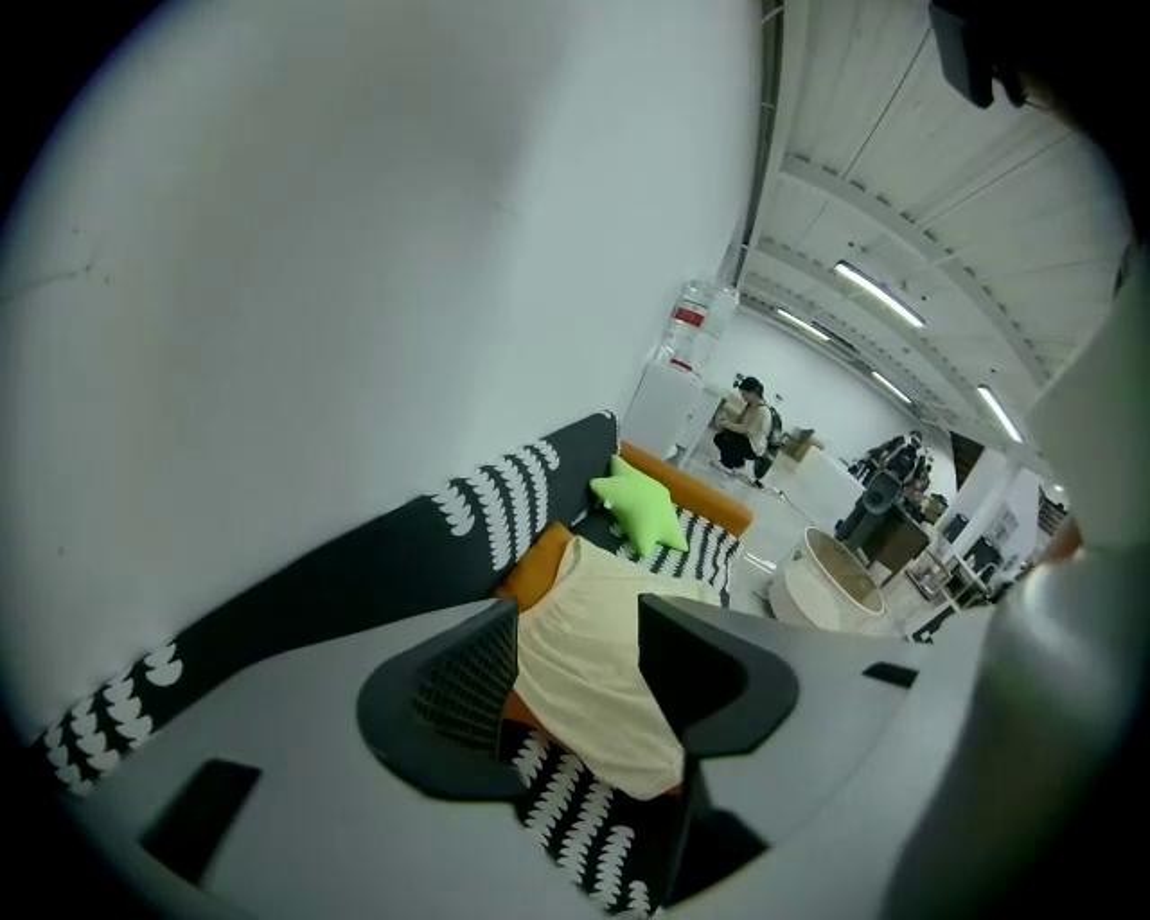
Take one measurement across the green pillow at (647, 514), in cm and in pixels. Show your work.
True size ~ 33.7 cm
Edge pixels: (611, 464), (671, 547)
Apparent size = sqrt((671 - 611)**2 + (547 - 464)**2) = 102 px
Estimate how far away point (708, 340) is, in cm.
113.9
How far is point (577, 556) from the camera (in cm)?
52.4
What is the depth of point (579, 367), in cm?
62.2
